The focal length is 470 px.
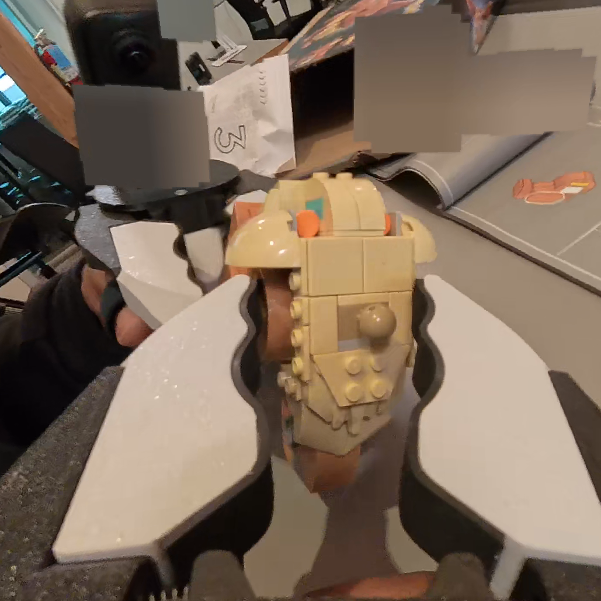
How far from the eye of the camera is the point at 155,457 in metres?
0.075

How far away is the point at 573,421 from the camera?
77mm

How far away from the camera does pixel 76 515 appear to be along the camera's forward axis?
0.067 metres

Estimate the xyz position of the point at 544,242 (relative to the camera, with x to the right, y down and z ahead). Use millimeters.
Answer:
(134, -31, 246)

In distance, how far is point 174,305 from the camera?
0.172 meters

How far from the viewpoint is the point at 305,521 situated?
209 millimetres

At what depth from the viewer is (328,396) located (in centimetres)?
13.2

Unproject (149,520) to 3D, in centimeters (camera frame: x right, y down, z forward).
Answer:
(-2.0, 3.0, 6.6)

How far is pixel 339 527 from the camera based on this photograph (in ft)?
0.650

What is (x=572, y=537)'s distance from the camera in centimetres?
6.0

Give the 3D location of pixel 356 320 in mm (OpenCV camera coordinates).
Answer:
(16, 6, 130)

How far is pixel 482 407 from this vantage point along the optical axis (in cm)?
8.1
